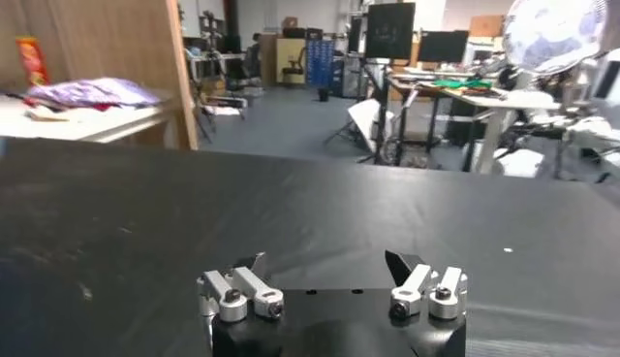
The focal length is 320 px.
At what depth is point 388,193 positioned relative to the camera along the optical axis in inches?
19.53

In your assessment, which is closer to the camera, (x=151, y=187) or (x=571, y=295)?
(x=571, y=295)

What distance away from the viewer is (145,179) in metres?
0.526

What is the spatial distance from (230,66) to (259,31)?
1.678 metres

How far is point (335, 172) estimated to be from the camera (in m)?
0.569

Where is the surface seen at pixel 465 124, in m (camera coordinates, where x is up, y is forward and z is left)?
(0.649, 3.477, -1.675)

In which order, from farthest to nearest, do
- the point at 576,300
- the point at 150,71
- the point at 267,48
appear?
1. the point at 267,48
2. the point at 150,71
3. the point at 576,300

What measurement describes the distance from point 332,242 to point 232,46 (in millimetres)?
6523

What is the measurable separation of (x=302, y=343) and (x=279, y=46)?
7.429 m

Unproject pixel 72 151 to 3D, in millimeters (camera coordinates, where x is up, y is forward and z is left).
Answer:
(65, 637, 484)

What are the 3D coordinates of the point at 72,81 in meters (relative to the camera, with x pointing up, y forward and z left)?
(0.451, 1.385, 1.054)

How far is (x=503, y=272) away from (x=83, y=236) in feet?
1.571

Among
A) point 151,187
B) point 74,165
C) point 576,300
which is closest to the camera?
point 576,300

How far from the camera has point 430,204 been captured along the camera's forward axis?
468 mm

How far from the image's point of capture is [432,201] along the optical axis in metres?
0.475

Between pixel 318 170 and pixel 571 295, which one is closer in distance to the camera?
pixel 571 295

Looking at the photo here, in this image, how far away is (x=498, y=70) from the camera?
2.532 m

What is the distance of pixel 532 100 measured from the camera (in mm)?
1299

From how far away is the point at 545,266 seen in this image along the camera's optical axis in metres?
0.343

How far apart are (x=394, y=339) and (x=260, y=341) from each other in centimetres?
5.6

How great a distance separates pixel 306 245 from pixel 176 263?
14.2 centimetres

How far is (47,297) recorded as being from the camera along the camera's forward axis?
291 millimetres

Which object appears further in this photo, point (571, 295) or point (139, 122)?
point (139, 122)
